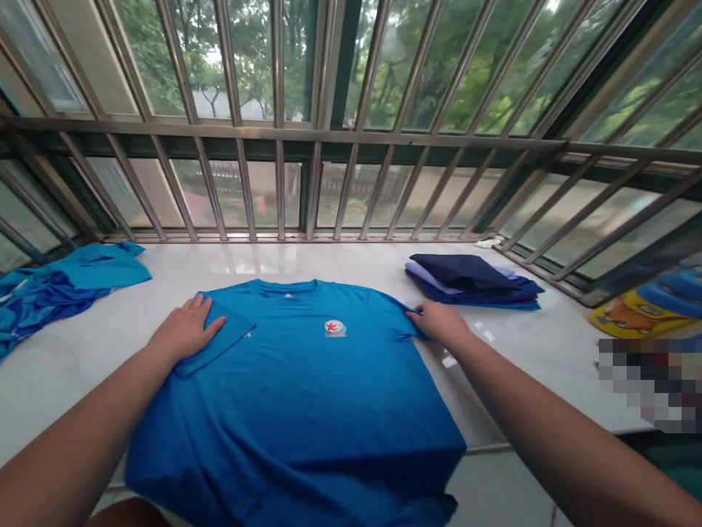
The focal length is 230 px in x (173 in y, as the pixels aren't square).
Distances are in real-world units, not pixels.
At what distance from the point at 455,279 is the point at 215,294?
579 millimetres

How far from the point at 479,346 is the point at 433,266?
292 millimetres

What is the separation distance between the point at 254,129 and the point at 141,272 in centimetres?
56.8

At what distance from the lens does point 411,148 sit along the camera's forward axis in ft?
2.133

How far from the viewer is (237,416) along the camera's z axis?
32.7 centimetres

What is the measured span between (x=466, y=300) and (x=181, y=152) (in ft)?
2.902

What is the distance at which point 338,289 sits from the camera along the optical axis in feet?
2.044

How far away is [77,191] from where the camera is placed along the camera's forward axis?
53.3 centimetres

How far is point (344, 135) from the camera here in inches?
22.02

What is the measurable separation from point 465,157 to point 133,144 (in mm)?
922

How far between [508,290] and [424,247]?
356 mm

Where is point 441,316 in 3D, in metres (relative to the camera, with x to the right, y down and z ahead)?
(0.166, 0.134, 0.483)

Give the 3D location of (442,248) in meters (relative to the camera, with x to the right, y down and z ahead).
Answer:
(0.334, -0.078, 0.947)

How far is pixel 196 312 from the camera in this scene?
0.453 m

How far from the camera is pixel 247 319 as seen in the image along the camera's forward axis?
1.579 ft

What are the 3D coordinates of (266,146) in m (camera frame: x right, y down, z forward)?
(-0.230, -0.421, 0.570)

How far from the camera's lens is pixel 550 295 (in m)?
0.835

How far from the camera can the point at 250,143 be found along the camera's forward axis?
1.789 feet
